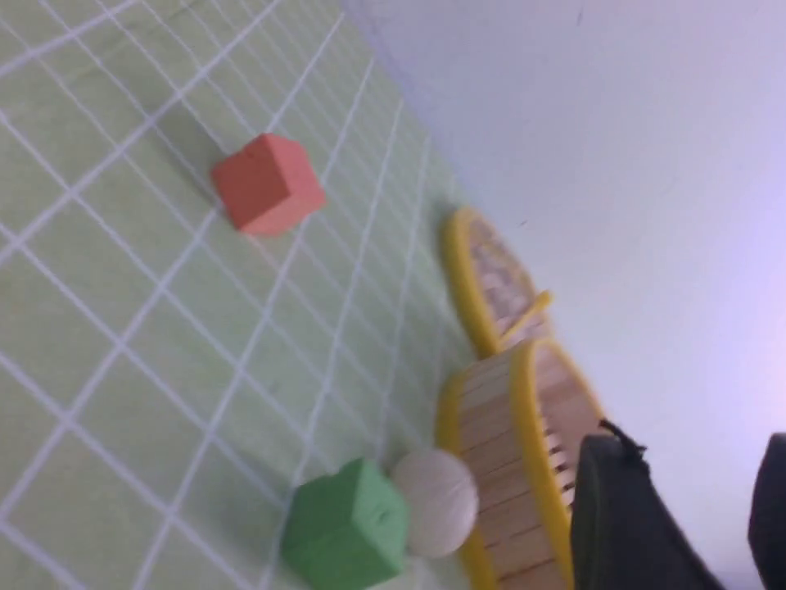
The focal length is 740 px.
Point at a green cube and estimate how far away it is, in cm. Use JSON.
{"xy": [344, 539], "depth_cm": 27.8}
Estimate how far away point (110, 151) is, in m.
0.302
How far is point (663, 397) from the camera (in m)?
0.905
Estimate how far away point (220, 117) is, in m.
0.395
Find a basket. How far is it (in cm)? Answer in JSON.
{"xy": [519, 410], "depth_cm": 42.9}
